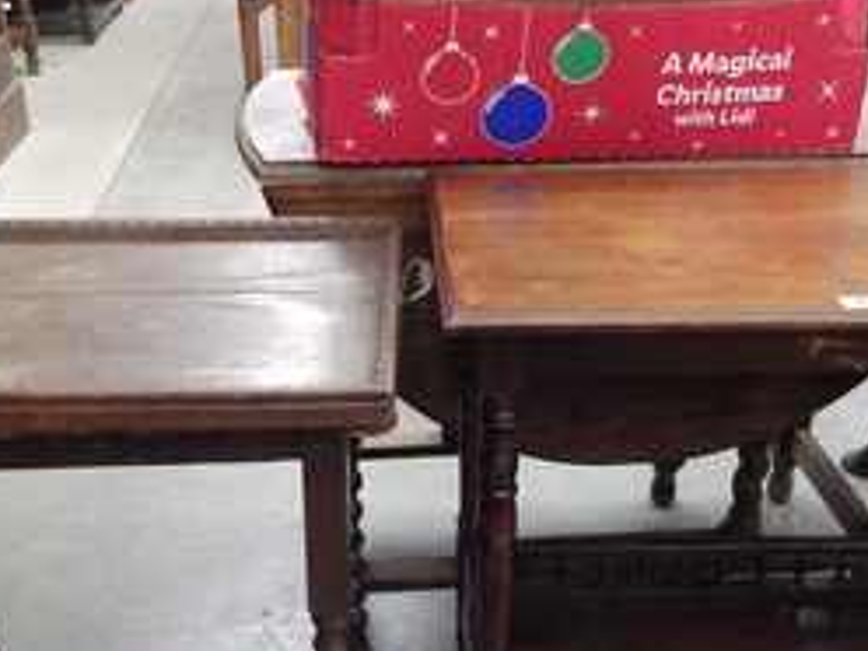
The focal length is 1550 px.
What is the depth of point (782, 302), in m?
1.214
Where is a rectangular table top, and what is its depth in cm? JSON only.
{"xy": [50, 334], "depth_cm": 125.4}
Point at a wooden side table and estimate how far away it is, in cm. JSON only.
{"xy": [50, 404], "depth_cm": 115.7}
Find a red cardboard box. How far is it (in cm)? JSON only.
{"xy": [582, 78], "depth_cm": 145.2}
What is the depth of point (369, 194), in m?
1.486
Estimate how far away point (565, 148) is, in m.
1.489
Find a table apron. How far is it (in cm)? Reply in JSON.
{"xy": [852, 355], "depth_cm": 123.0}
